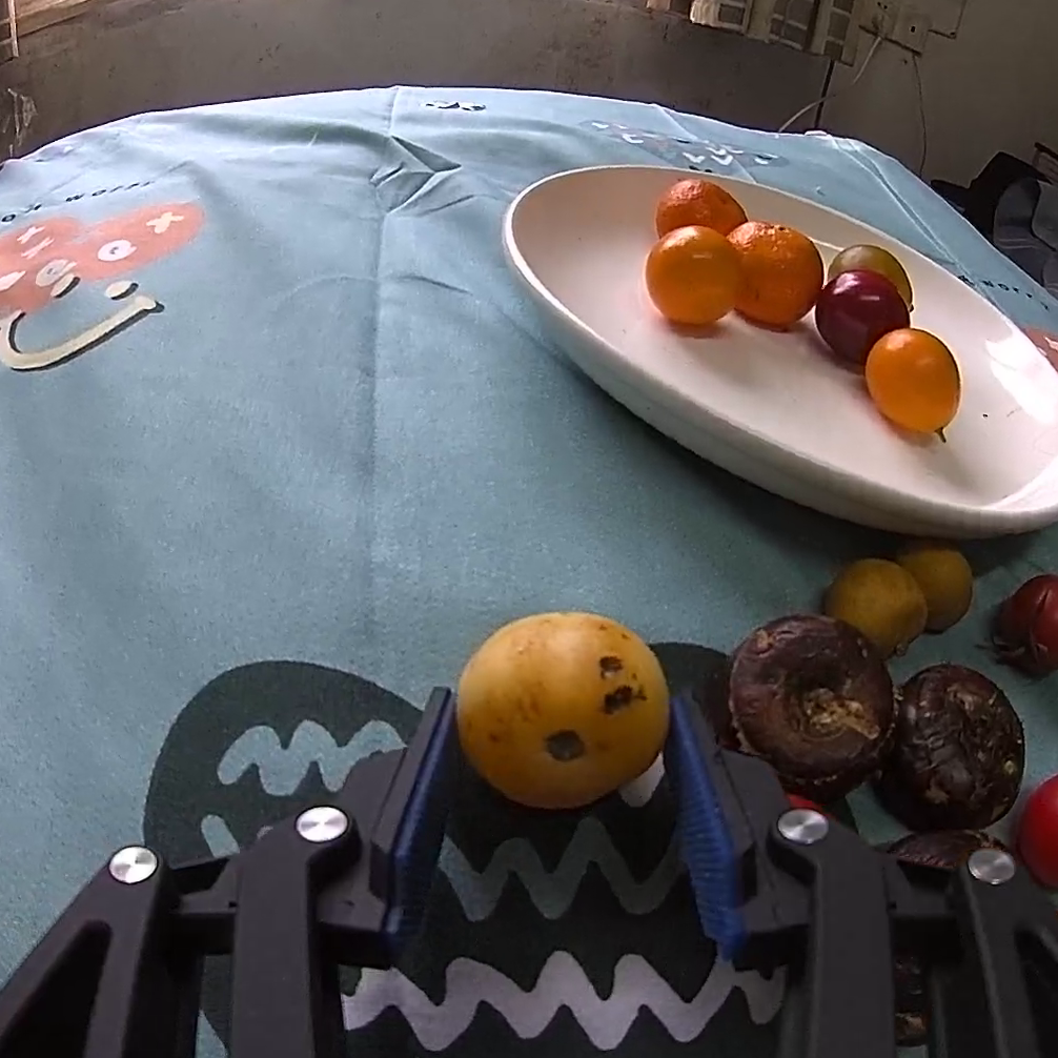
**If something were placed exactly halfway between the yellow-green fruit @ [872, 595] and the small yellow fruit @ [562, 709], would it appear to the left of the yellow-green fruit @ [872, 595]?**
Yes

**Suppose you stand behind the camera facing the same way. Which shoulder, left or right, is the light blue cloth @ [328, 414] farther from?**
Right

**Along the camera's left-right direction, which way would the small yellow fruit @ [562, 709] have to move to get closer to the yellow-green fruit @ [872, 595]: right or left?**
Right

